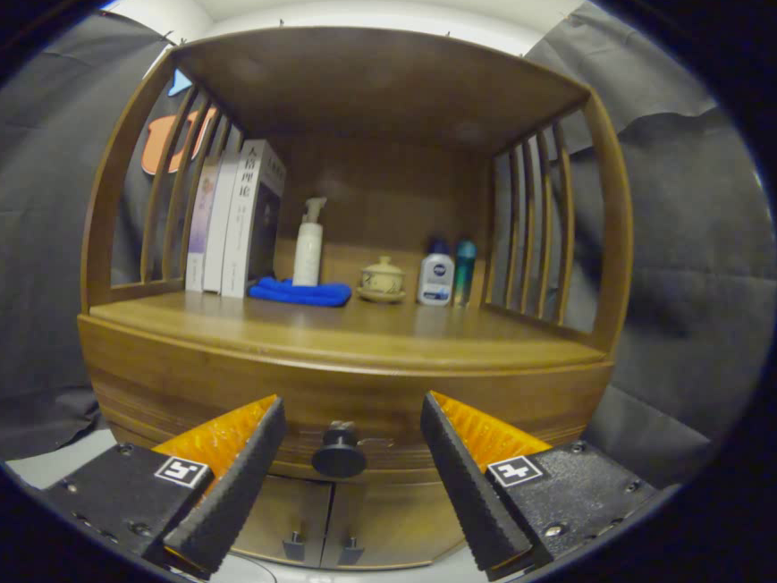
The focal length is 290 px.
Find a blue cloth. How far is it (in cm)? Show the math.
Location: (326, 295)
Edges: (252, 287), (349, 296)
Span in the image = √((349 - 252)² + (296 - 287)²) = 97 px
True span ≈ 14.4 cm
Distance = focal length × true span / span in the image = 290 × 14.4 / 97 = 43.1 cm
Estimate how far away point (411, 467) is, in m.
0.196
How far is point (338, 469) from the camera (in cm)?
15.4
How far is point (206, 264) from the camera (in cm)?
38.7
